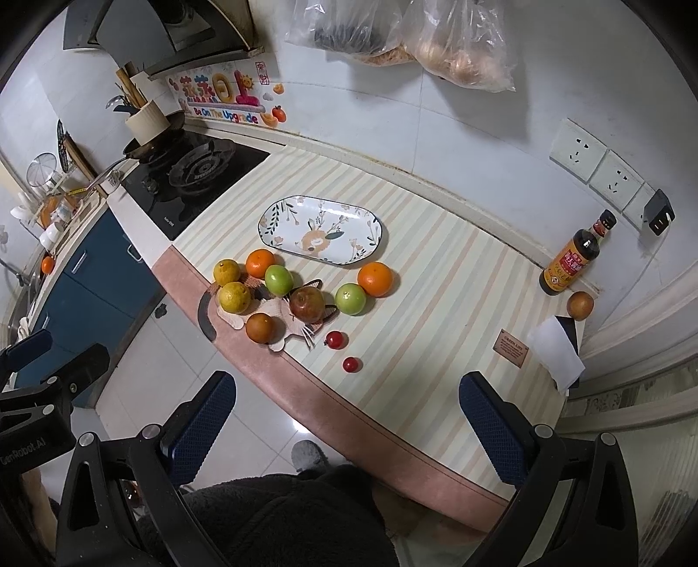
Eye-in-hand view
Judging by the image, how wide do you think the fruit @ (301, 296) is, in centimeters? 7 centimeters
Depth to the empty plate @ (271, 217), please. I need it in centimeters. 60 centimeters
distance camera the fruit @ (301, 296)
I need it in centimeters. 46 centimeters
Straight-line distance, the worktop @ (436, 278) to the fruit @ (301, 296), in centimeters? 27 centimeters
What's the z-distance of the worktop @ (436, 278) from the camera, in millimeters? 524 millimeters
